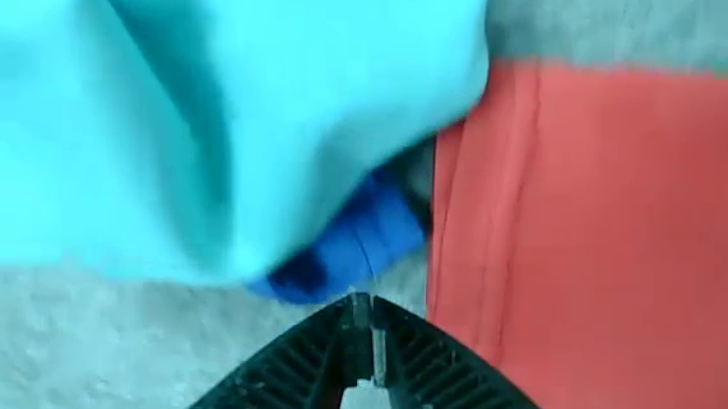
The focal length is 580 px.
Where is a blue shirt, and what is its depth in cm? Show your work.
Pixel: (346, 254)
Edges: (294, 302), (409, 197)
Apparent size = sqrt((409 - 294)**2 + (302 - 197)**2) = 156 px
True size ~ 3.9 cm
Distance = focal length * true size / apparent size = 580 * 3.9 / 156 = 14.5 cm
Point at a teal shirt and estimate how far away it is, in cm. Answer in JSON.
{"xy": [193, 84], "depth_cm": 10.3}
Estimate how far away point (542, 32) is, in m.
0.155
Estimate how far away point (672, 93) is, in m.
0.153
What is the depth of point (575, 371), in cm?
15.6
